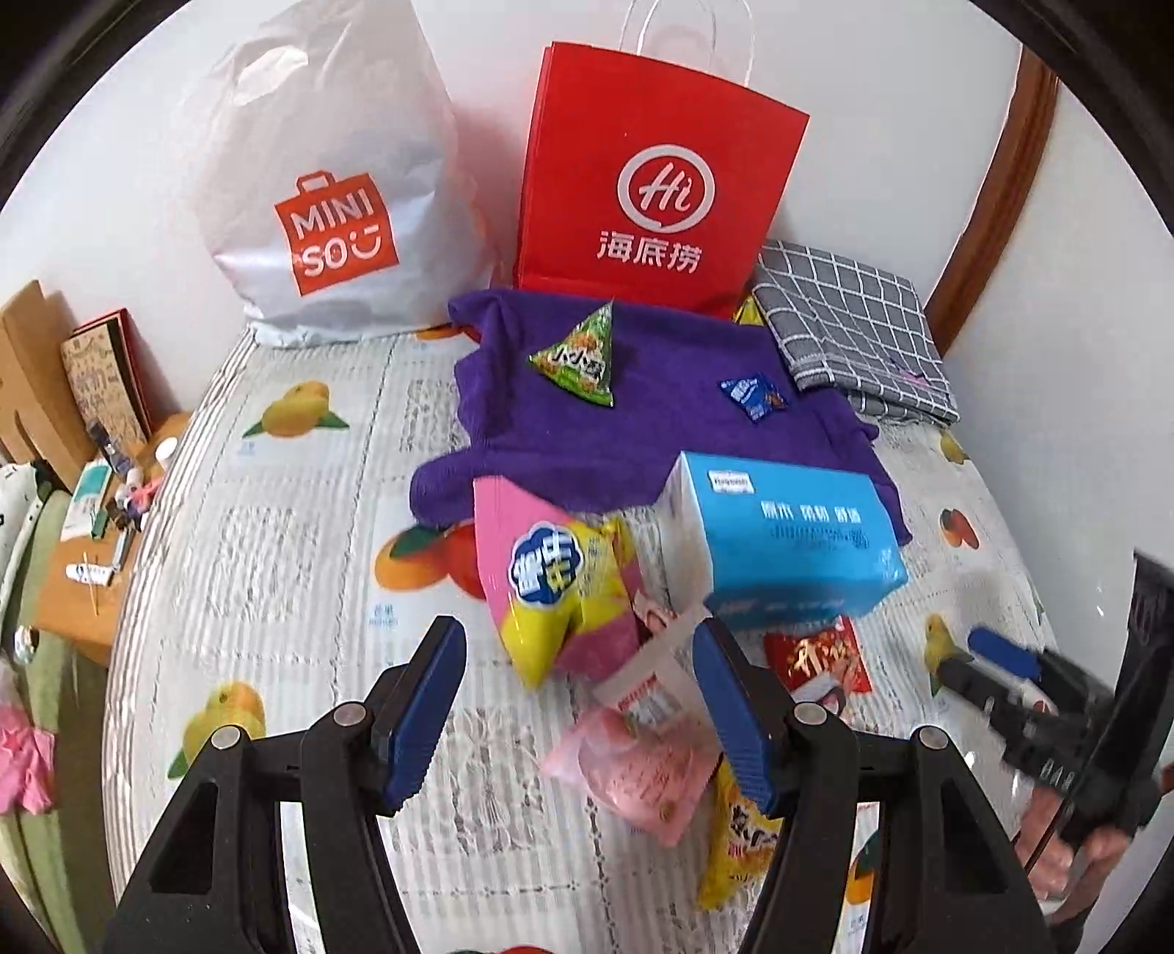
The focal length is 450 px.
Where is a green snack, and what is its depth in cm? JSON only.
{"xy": [580, 360], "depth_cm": 31.9}
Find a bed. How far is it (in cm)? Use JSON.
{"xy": [294, 529], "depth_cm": 23.9}
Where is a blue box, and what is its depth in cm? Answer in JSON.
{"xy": [793, 544], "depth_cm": 22.5}
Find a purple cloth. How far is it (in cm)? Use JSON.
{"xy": [661, 426], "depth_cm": 34.0}
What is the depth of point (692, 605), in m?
0.230
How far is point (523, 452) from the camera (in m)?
0.258
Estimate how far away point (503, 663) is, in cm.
22.1
